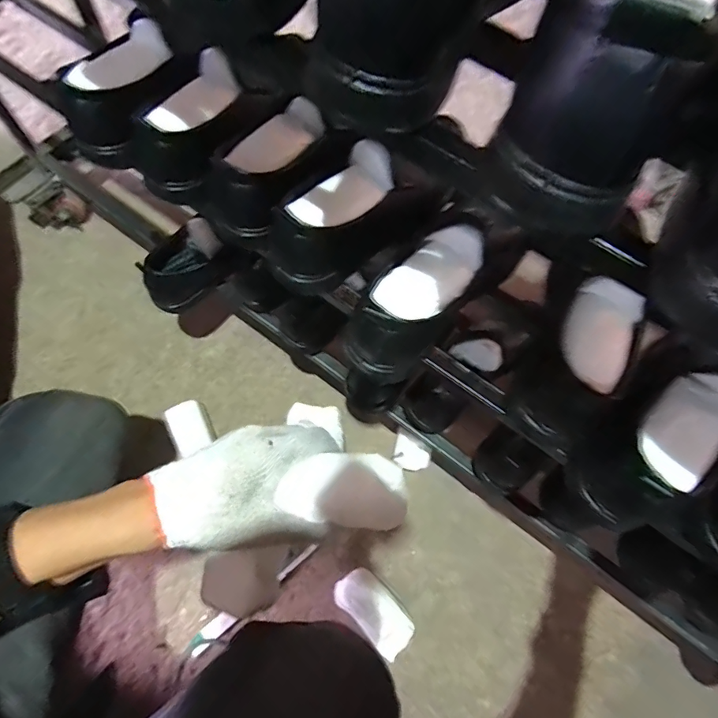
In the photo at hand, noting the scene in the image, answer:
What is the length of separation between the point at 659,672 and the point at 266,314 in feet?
2.740

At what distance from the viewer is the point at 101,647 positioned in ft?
2.205

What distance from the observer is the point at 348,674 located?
34.8 centimetres

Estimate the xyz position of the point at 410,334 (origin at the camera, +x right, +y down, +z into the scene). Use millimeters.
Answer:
(48, -23, 420)

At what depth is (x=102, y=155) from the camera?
1.713 ft

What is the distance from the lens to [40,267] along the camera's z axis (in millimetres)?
909

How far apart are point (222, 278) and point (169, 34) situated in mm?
323

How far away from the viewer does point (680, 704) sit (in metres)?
0.692

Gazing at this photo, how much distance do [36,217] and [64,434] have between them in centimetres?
68.0

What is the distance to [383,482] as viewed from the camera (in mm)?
351

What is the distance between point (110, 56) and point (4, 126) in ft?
2.935

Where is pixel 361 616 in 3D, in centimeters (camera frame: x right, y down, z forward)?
(0.4, 36.7, 64.7)

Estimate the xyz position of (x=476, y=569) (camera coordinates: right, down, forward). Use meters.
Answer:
(0.194, 0.345, 0.745)

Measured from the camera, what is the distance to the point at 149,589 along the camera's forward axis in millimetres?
704

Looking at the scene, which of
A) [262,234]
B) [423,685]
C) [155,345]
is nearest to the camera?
[262,234]

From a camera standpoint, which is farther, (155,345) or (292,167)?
(155,345)

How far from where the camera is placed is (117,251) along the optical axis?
3.046 feet

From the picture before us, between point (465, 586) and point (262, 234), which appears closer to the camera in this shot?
point (262, 234)

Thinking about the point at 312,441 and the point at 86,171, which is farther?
the point at 86,171

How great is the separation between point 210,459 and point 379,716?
0.753 ft

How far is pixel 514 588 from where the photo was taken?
0.732 m

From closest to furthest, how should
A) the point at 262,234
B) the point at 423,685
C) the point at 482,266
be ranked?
1. the point at 482,266
2. the point at 262,234
3. the point at 423,685

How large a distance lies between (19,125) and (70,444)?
1.019 m
